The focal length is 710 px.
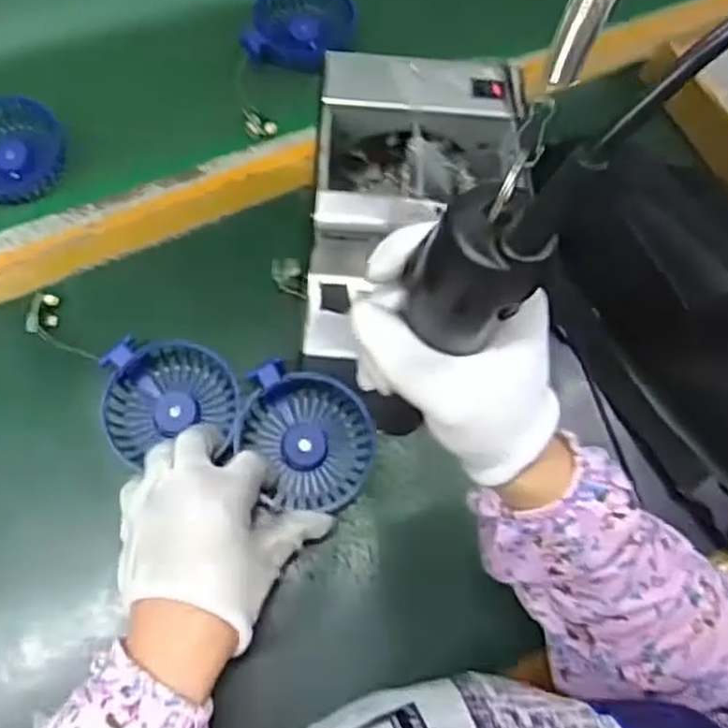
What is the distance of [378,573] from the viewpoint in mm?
485

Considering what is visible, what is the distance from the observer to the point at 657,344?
0.53 metres

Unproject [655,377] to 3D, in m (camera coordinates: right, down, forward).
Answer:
(0.205, 0.005, 0.534)

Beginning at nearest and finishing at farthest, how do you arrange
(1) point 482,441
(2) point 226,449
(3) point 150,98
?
(1) point 482,441
(2) point 226,449
(3) point 150,98

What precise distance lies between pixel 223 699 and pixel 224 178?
14.27 inches

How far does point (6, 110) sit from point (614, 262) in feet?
1.61

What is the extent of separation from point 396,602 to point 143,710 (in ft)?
0.56

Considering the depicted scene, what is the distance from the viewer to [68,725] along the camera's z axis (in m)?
0.38

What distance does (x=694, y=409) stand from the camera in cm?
52.2

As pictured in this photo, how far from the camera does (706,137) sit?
563 millimetres

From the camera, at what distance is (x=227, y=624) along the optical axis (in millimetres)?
399

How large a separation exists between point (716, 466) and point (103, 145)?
63.8cm

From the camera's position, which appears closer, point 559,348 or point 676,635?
point 676,635

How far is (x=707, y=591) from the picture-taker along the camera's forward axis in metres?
0.38

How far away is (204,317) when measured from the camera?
581 mm

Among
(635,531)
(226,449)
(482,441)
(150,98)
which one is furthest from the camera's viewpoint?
(150,98)

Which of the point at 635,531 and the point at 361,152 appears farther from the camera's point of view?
the point at 361,152

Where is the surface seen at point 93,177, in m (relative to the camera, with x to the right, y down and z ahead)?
(-0.299, -0.206, 0.740)

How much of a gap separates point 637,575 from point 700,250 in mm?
246

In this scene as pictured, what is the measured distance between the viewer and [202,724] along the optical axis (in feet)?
1.27

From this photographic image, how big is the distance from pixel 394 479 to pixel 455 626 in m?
0.09

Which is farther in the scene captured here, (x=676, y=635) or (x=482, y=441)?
(x=676, y=635)

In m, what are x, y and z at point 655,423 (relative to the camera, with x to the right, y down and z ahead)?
(0.202, 0.037, 0.531)
